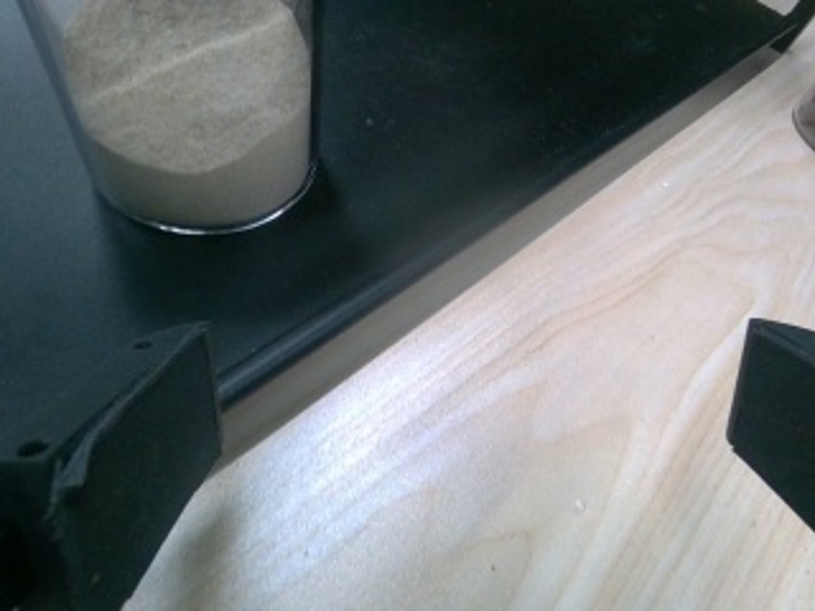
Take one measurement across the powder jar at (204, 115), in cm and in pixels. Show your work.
Real size ≈ 4.9 cm
Edges: (77, 115), (309, 115)
Size in pixels = 309 - 77 = 232 px
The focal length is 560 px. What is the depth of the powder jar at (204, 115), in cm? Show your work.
Depth = focal length × real size / size in pixels = 560 × 4.9 / 232 = 11.8 cm
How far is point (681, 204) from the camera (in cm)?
19.9
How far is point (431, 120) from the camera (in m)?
0.181
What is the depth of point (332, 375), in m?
0.136
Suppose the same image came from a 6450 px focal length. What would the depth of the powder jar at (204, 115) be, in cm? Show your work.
Depth = focal length × real size / size in pixels = 6450 × 4.9 / 232 = 136.2 cm
